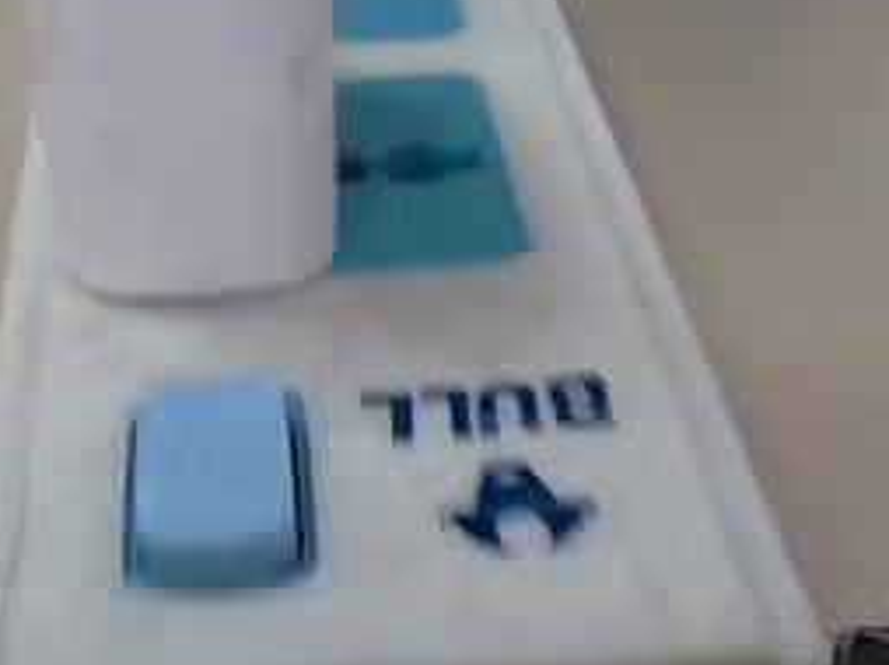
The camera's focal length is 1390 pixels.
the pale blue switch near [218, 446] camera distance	9cm
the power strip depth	9cm
